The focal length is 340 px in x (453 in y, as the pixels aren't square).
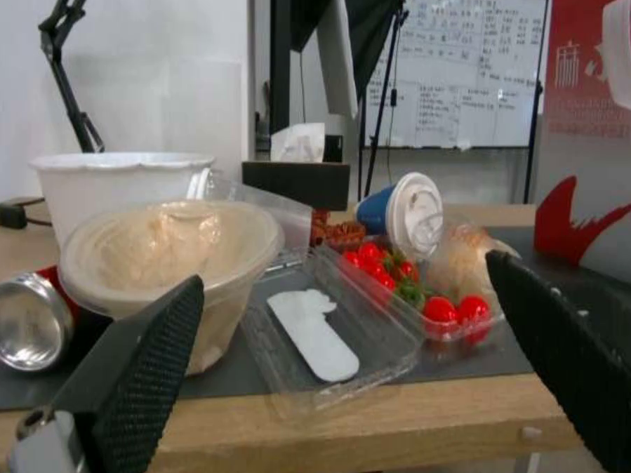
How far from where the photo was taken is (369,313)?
27.2cm

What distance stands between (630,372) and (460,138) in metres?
2.976

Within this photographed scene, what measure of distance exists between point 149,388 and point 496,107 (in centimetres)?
317.7

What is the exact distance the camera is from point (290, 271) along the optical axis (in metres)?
0.368

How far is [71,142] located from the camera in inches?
28.63

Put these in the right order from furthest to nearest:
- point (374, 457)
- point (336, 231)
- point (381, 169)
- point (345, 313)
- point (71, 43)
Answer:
point (381, 169)
point (71, 43)
point (336, 231)
point (345, 313)
point (374, 457)

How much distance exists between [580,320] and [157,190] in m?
0.400

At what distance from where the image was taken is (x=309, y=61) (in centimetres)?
250.0

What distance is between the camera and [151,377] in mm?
83

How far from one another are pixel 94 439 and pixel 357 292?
24.6 cm

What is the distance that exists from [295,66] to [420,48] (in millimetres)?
927

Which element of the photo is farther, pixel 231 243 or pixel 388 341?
pixel 231 243

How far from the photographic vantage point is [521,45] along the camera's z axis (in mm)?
2695

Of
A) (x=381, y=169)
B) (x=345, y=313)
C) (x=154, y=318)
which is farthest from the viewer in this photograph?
(x=381, y=169)

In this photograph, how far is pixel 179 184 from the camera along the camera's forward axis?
40.4 cm

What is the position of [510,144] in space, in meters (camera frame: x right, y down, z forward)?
(1.633, -0.577, 2.857)

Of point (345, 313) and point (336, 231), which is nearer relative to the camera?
point (345, 313)

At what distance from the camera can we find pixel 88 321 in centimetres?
23.5

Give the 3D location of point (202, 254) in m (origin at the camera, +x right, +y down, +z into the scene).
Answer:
(-0.106, 0.013, 0.323)

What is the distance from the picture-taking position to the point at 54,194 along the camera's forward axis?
37.8 cm

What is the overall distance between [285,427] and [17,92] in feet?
2.730

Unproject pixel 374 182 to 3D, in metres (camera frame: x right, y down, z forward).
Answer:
(0.515, -0.346, 2.981)

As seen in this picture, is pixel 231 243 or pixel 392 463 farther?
pixel 231 243
